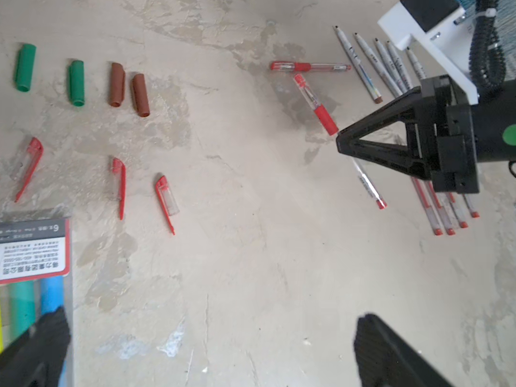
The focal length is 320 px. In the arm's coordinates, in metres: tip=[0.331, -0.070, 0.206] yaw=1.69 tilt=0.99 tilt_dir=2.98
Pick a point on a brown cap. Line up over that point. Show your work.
Brown cap: pixel (140, 96)
Going straight down, the gripper lands at: (121, 326)
Error right in the picture ≈ -0.006 m (as if seen from straight overhead; perspective puts the point's pixel right of the landing spot)
Error up in the picture ≈ 0.191 m
Picture right, in the arm's axes = (cos(yaw), sin(yaw)) = (cos(1.69), sin(1.69)) = (-0.119, 0.993)
Picture up, in the arm's axes = (-sin(yaw), cos(yaw)) = (-0.993, -0.119)
Move = error right × picture right + error up × picture up = -0.006 × (-0.119, 0.993) + 0.191 × (-0.993, -0.119) = (-0.189, -0.029) m
New position = tip + move = (0.331, -0.070) + (-0.189, -0.029) = (0.142, -0.099) m
Length of the move = √((-0.189)² + (-0.029)²) = 0.191 m
Lined up already (within 0.02 m)? 0.191 ≥ 0.02, so no
